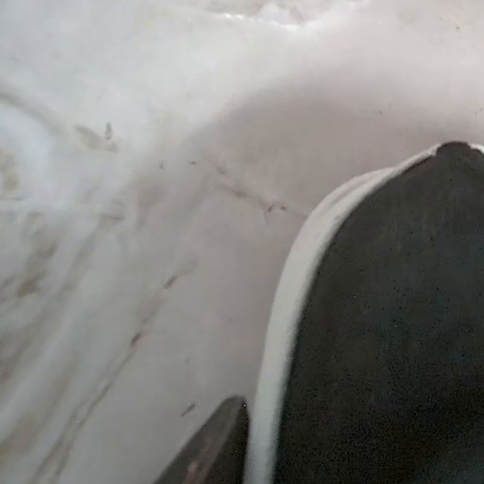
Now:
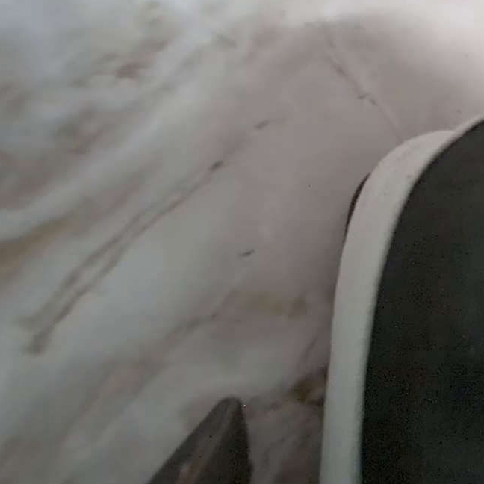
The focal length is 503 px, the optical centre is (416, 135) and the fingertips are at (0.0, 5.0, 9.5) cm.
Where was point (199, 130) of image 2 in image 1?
[110, 313]
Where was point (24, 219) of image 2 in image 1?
out of view
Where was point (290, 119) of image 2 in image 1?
[199, 264]
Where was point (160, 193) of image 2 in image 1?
[89, 385]
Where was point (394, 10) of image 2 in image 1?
[283, 104]
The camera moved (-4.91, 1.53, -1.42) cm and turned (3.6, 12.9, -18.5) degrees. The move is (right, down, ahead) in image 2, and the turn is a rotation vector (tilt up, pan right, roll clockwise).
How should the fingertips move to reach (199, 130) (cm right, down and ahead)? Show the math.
Match in image 1: (110, 313)
Lens distortion: small
With the camera's turn undone = (110, 313) rotated by (-3.6, -12.9, 18.5) degrees = (-142, 237)
Parallax in x = -142 − 199 = -341 px
Pixels from centre = -142 − 416 = -558 px
Depth = (focal length × move right − pixels from centre × move ahead) / parallax = (503 × (-4.91) − (-558) × (-1.42)) / (-341) = (-2469.73 − 792.36) / (-341) = -3262.09 / (-341) = 9.6 cm
Right of the camera = (x − centre x) × depth / focal length = (199 − 416) × 9.6 / 503 = -4.1 cm
Down from the camera = (y − centre y) × depth / focal length = (130 − 135) × 9.6 / 503 = -0.1 cm
From the fingertips = (right, down, depth) − fingertips = (-4.1, -0.1, 9.6) − (0.0, 5.0, 9.5) = (-4.1, -5.1, 0.1) cm
If I closed now, would that point be between the fingertips? no
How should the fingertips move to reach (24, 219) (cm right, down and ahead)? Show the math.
Match in image 1: out of view, so can't triangulate
Depth by eye ≈ 8.1 cm
Right of the camera = (x − centre x) × depth / focal length = (24 − 416) × 8.1 / 503 = -6.3 cm
Down from the camera = (y − centre y) × depth / focal length = (219 − 135) × 8.1 / 503 = 1.4 cm
From the fingertips = (right, down, depth) − fingertips = (-6.3, 1.4, 8.1) − (0.0, 5.0, 9.5) = (-6.3, -3.6, -1.4) cm
If I closed now, would that point be between the fingertips? no
